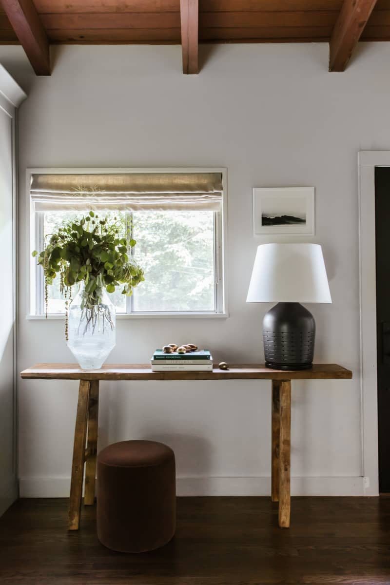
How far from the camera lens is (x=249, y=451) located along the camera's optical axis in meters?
2.59

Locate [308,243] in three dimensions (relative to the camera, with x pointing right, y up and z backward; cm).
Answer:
(62, 26, -228)

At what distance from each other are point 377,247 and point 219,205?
1.02 meters

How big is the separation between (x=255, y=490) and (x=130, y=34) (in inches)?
113

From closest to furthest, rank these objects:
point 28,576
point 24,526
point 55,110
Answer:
1. point 28,576
2. point 24,526
3. point 55,110

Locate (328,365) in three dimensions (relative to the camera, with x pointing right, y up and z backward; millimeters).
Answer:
(776, -426, -2430)

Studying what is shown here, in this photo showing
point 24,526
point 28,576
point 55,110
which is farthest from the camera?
point 55,110

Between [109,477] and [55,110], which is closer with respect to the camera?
[109,477]

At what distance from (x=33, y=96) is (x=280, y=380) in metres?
2.26

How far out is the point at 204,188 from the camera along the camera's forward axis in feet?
8.48

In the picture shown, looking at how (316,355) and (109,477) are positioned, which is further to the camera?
(316,355)

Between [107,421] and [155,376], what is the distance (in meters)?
0.65

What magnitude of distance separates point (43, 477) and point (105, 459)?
0.78 meters

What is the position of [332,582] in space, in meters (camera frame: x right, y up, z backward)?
(0.58, -1.22, -1.76)

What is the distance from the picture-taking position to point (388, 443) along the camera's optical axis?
2627 millimetres

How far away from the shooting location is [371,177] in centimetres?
259

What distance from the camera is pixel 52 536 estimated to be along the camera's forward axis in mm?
2109

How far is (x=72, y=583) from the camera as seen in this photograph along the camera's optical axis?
176 cm

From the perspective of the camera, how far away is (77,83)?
261cm

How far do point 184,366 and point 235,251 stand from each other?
32.2 inches

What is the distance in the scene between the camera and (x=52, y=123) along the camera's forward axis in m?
2.61

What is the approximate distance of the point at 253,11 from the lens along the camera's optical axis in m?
2.42
